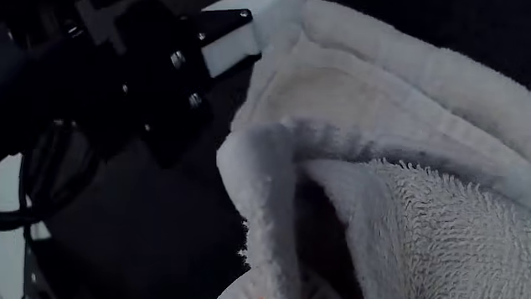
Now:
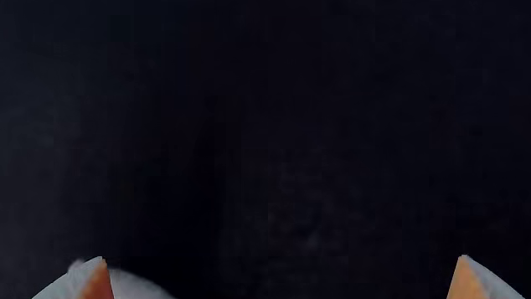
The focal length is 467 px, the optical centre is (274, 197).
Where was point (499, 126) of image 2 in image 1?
out of view
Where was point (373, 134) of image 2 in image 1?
out of view
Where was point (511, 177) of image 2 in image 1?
out of view
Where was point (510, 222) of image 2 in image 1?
out of view
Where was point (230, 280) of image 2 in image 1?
[479, 27]
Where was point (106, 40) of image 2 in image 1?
out of view
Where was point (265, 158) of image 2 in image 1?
out of view
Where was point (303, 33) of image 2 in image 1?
out of view
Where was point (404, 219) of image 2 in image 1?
out of view
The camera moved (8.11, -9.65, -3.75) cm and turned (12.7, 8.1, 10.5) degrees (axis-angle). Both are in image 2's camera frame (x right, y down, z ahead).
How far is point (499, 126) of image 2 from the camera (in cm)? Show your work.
Same point in image 1: out of view, so can't triangulate
Depth ≈ 18.0 cm
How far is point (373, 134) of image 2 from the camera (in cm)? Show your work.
Same point in image 1: out of view, so can't triangulate
Depth ≈ 21.0 cm
